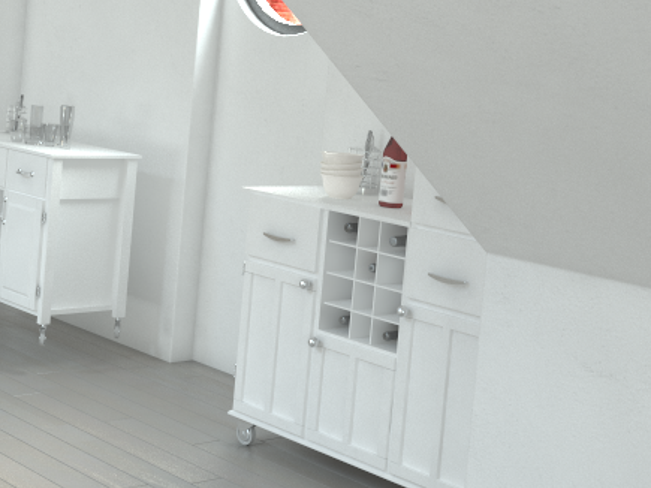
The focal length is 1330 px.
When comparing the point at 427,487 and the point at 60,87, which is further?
the point at 60,87

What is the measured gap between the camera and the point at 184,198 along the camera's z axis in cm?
577

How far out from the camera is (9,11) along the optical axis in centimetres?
652

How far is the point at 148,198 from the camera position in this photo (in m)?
5.94

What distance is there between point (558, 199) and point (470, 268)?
2.74ft

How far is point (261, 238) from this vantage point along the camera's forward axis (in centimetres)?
465

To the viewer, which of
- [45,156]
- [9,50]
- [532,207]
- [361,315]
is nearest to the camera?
[532,207]

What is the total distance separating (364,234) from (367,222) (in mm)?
40

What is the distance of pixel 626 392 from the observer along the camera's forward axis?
345 cm

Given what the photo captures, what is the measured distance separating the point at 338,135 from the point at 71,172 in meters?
1.16

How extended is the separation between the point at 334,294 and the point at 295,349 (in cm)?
24

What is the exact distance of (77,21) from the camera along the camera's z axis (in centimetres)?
629

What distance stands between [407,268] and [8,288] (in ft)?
6.90

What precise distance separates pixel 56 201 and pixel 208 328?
37.1 inches

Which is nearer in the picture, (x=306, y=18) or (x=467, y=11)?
(x=467, y=11)

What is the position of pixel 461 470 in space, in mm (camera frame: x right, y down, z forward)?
(398, 666, 4099)

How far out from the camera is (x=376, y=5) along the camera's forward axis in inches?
112

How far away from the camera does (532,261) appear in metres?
3.61

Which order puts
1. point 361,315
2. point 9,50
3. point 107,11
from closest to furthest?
1. point 361,315
2. point 107,11
3. point 9,50

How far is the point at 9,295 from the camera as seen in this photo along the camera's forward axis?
18.2ft

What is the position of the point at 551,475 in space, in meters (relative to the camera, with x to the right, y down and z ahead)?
(0.58, 0.59, 3.62)

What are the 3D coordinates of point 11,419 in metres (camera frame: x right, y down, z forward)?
(-1.13, 0.63, 4.80)

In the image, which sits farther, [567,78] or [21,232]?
[21,232]
